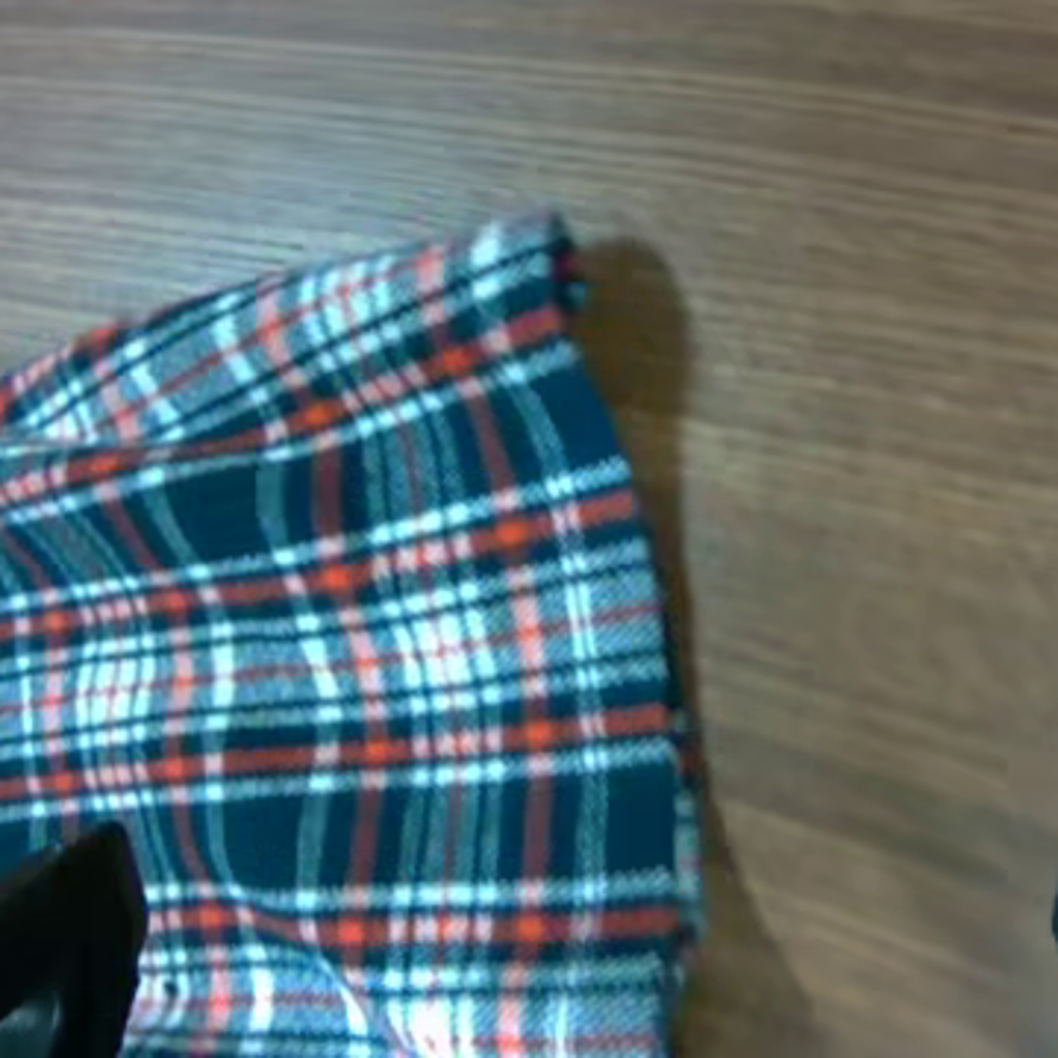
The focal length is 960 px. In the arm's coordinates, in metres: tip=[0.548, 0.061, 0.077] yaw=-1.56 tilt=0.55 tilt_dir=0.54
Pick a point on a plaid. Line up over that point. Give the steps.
Plaid: pixel (210, 592)
Where the gripper would land: (759, 734)
Error right in the image ≈ -0.120 m
Error up in the image ≈ 0.024 m
Image right, in the arm's axes = (cos(yaw), sin(yaw)) = (cos(-1.56), sin(-1.56)) = (0.011, -1.000)
Image up, in the arm's axes = (-sin(yaw), cos(yaw)) = (1.000, 0.011)
Move = error right * image right + error up * image up = -0.120 * (0.011, -1.000) + 0.024 * (1.000, 0.011) = (0.023, 0.120) m
New position = tip + move = (0.548, 0.061) + (0.023, 0.120) = (0.571, 0.181) m
Distance to move = sqrt(0.023^2 + 0.120^2) = 0.122 m
Lined up before the move (within 0.02 m)? 0.122 >= 0.02, so no
